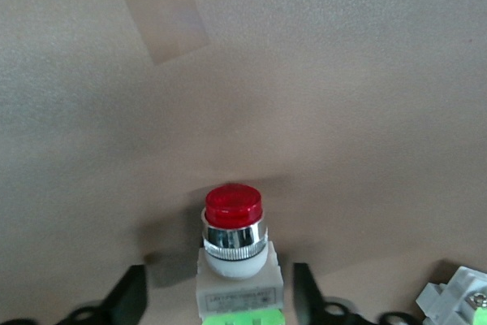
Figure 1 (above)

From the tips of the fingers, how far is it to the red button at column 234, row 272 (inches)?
approximately 1.4 inches
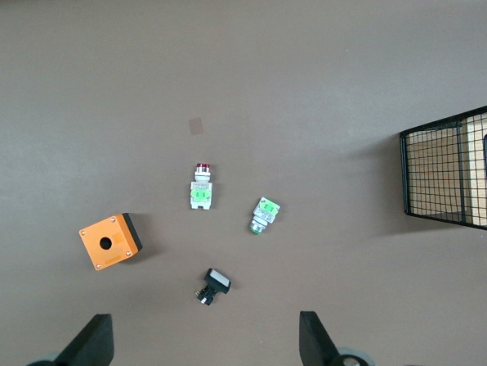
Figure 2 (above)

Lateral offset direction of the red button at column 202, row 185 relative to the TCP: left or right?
left
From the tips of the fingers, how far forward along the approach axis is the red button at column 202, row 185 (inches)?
approximately 16.5 inches
